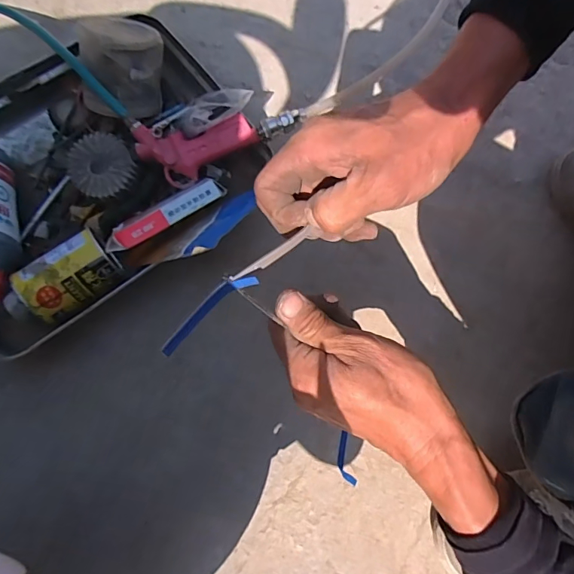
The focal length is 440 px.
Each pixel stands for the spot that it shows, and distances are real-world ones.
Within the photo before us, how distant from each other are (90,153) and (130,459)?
1.045 feet

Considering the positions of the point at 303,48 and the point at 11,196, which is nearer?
the point at 11,196

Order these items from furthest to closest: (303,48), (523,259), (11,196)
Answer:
(303,48)
(523,259)
(11,196)

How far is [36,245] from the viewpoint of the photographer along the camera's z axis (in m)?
0.502

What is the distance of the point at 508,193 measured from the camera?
565 millimetres

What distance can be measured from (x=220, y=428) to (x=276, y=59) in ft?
1.583

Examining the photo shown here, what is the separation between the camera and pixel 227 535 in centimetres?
43.8

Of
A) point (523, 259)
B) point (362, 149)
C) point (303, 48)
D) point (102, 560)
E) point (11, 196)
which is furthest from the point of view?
point (303, 48)

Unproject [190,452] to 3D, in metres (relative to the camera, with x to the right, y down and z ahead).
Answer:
(-0.099, 0.170, 0.453)

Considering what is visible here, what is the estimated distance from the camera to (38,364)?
476 millimetres

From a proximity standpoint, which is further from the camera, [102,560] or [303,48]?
[303,48]

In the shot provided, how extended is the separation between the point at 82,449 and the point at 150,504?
90 millimetres

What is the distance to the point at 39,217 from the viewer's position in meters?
0.504

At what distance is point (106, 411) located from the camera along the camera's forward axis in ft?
1.517

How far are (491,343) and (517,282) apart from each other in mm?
87

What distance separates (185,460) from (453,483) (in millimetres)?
291

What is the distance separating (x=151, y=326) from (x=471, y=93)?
1.273 feet

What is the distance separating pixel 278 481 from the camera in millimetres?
451

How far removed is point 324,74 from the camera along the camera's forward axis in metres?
0.596

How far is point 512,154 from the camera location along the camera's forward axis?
0.575 meters

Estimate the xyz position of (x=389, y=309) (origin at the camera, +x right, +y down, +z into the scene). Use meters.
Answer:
(0.118, 0.026, 0.509)

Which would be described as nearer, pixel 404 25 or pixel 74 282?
pixel 74 282

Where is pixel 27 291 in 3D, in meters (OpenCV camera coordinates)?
(-0.250, 0.004, 0.425)
